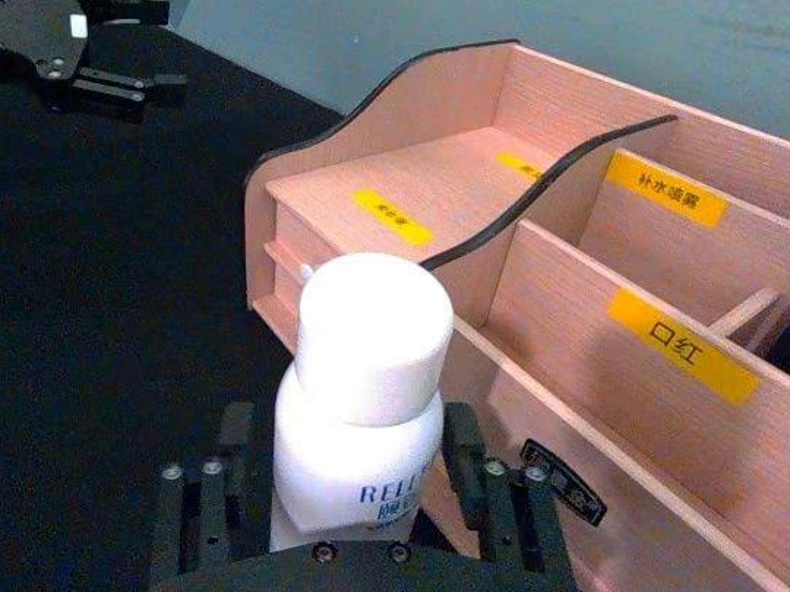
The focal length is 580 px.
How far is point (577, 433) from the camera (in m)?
0.171
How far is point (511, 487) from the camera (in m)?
0.135
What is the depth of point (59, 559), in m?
0.217
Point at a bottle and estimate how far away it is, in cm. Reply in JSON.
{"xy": [360, 408], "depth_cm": 12.3}
